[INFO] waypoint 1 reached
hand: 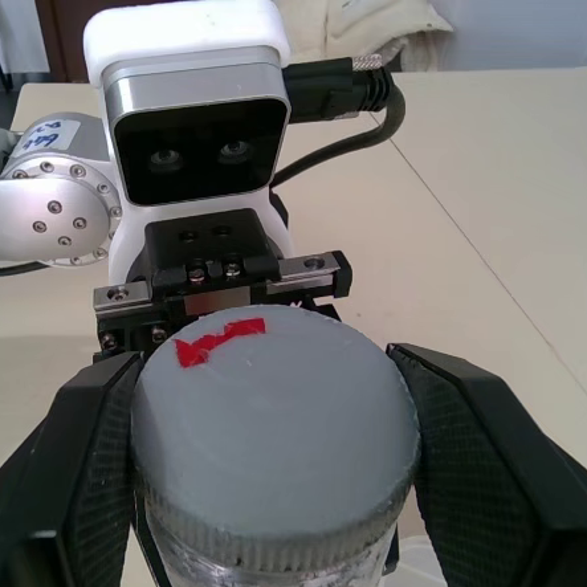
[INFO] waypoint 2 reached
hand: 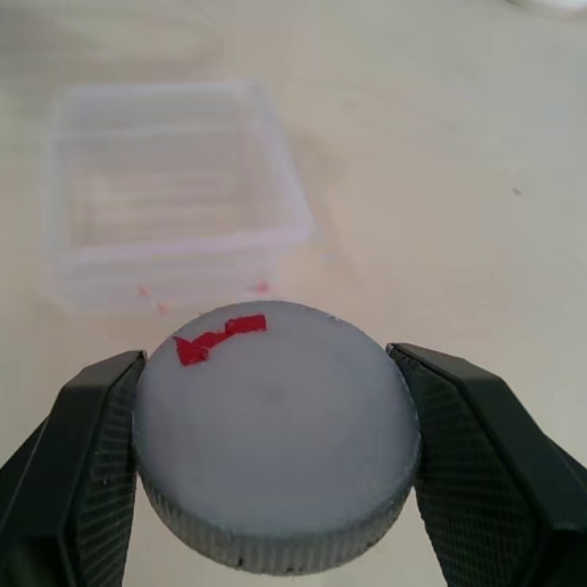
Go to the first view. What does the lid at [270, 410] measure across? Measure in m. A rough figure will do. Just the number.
0.05
